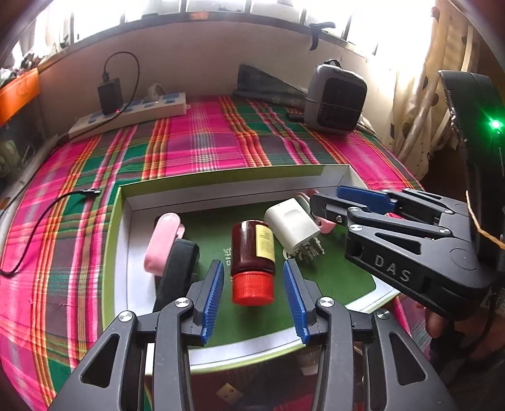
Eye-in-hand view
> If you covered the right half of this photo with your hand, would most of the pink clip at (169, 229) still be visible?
yes
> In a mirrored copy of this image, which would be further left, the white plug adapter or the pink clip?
the white plug adapter
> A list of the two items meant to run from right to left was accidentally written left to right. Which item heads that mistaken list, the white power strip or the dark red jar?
the white power strip
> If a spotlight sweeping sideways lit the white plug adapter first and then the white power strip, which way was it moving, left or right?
left
